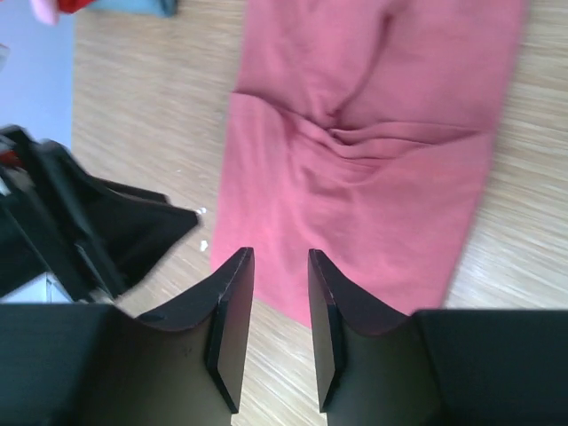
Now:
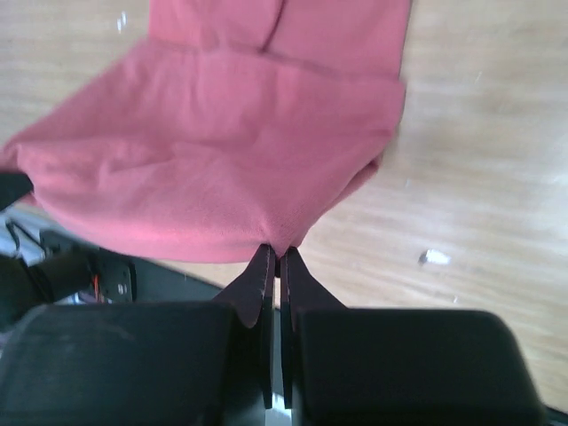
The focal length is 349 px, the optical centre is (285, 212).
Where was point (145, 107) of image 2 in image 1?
hidden
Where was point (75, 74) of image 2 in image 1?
hidden
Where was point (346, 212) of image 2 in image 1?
out of view
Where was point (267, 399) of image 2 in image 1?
on the gripper
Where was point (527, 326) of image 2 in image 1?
out of view
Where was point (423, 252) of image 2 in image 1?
out of view
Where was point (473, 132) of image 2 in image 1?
out of view
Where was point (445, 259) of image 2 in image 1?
out of view
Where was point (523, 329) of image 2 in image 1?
out of view
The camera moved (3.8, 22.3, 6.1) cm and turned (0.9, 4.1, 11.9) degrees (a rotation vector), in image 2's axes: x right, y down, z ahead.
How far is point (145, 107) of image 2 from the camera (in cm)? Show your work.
Match in image 1: hidden, so can't triangulate
Estimated depth: about 30.3 cm
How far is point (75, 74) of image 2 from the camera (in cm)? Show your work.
Match in image 1: hidden, so can't triangulate
Estimated depth: about 40.4 cm
